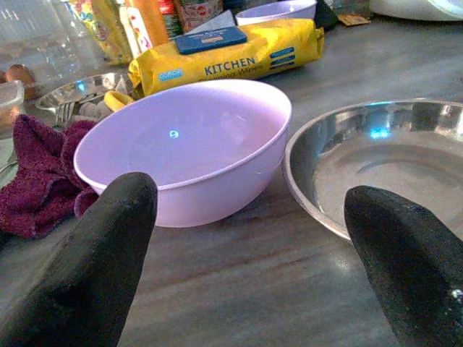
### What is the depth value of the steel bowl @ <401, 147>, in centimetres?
~21.3 cm

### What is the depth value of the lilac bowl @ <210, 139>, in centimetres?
~24.7 cm

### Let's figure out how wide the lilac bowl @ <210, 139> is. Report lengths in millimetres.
~110 mm

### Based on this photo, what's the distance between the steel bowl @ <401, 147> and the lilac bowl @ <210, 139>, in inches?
~5.8 in

